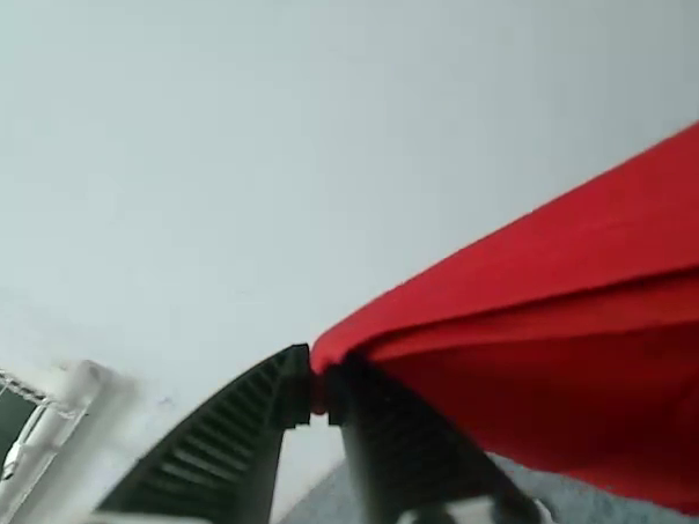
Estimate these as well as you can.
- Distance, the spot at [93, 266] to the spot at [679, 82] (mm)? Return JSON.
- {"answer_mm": 483}
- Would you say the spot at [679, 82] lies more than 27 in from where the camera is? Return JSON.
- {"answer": false}
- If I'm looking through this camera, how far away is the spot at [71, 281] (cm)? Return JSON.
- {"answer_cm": 44.3}
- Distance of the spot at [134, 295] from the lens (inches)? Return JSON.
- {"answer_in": 17.8}
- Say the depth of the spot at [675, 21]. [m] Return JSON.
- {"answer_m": 0.374}
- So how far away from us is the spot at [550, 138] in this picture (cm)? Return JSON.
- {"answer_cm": 40.8}
